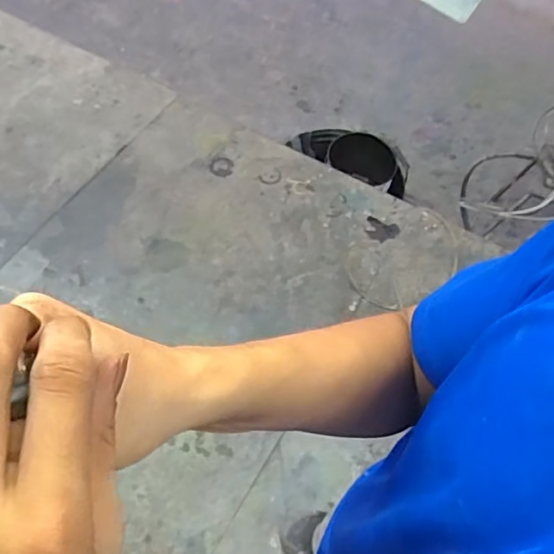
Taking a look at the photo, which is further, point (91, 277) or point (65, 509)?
point (91, 277)

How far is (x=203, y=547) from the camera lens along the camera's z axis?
143.6 cm

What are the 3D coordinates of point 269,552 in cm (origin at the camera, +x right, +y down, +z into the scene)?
(-1.5, 64.1, 141.6)

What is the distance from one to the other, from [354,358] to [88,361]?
22.7 cm

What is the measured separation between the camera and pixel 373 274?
1769mm

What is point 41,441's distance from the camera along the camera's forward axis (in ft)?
0.60

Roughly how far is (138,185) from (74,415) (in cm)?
182.8

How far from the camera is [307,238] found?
182.6 cm

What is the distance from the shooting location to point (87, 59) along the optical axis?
2.23 meters

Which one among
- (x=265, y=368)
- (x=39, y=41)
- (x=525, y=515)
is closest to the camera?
(x=525, y=515)

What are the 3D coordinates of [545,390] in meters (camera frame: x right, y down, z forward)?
(0.126, 0.052, 0.266)

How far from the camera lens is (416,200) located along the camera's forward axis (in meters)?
2.66

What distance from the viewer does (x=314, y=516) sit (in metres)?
1.41

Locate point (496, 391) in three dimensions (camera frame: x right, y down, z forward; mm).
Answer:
(115, 59, 301)

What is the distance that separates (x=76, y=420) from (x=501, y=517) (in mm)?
192

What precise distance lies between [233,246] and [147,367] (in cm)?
153.2

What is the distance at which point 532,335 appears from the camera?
0.29 meters

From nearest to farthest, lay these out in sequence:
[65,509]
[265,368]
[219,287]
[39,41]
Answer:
[65,509], [265,368], [219,287], [39,41]

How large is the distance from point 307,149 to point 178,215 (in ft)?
2.69

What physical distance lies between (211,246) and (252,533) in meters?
0.81

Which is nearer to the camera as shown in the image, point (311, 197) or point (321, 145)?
point (311, 197)

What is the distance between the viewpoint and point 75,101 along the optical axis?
7.037 ft

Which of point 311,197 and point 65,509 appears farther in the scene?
point 311,197
